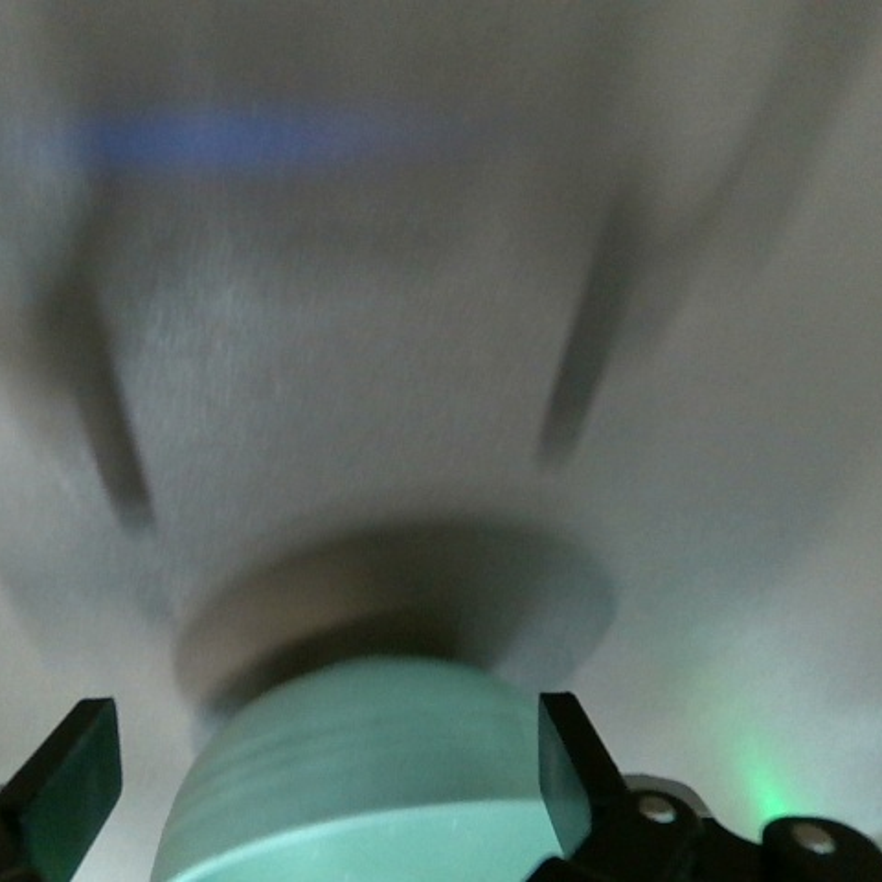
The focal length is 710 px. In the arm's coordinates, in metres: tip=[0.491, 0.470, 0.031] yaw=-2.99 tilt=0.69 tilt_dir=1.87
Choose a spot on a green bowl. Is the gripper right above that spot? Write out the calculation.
Green bowl: pixel (375, 774)
Going straight down, the gripper lands at: (332, 702)
Gap right in the picture ≈ 0.007 m
Gap up in the picture ≈ -0.005 m
Picture right, in the arm's axes = (cos(yaw), sin(yaw)) = (cos(-2.99), sin(-2.99)) = (-0.989, -0.151)
Picture up, in the arm's axes = (-sin(yaw), cos(yaw)) = (0.151, -0.989)
Move = gap right · picture right + gap up · picture up = 0.007 · (-0.989, -0.151) + (-0.005) · (0.151, -0.989) = (-0.008, 0.004) m
New position = tip + move = (0.491, 0.470) + (-0.008, 0.004) = (0.483, 0.474) m
Length of the move = √((-0.008)² + 0.004²) = 0.009 m
Lined up (within 0.02 m)? 0.009 < 0.02, so yes
